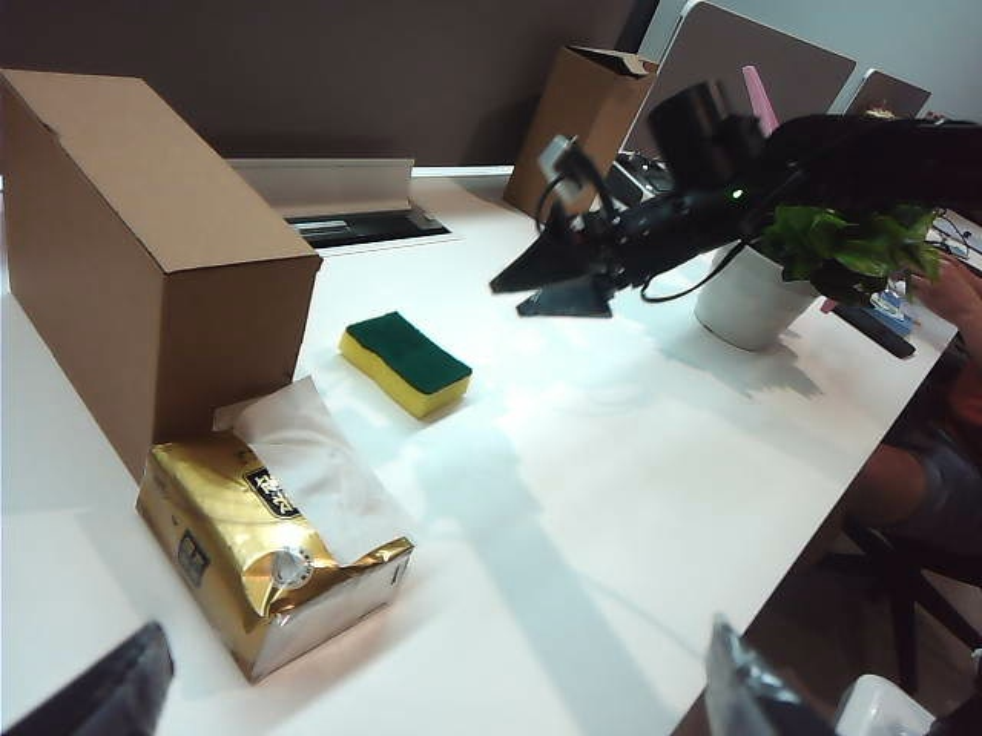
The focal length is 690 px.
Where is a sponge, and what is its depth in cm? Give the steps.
Pixel: (393, 353)
Edge pixels: (353, 324), (453, 400)
Size in the image = sqrt((453 - 353)**2 + (400 - 324)**2) = 126 px
Physical size ~ 11.3 cm
Distance = focal length * physical size / size in the image = 690 * 11.3 / 126 = 61.9 cm
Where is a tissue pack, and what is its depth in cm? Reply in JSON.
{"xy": [261, 571], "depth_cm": 36.7}
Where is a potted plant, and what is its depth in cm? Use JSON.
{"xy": [817, 252], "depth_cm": 81.8}
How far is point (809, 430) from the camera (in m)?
0.859
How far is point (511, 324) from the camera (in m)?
0.795
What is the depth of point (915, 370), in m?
1.174
